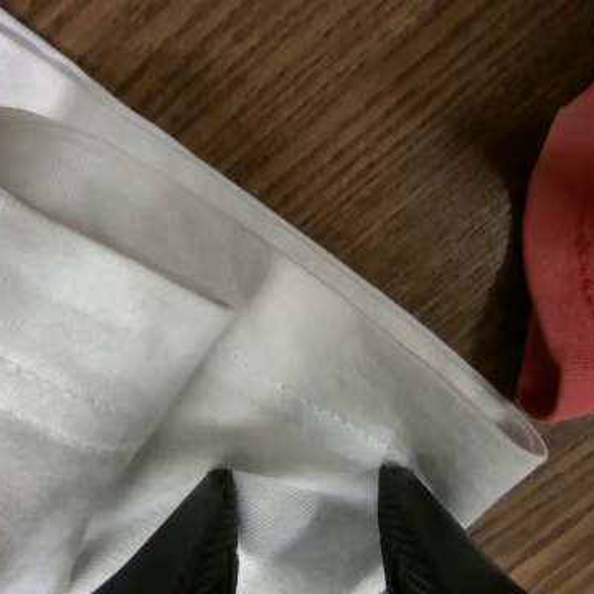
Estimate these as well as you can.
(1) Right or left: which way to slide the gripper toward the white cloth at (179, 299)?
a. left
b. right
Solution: a
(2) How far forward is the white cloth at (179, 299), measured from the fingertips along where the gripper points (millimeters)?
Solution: 8 millimeters.
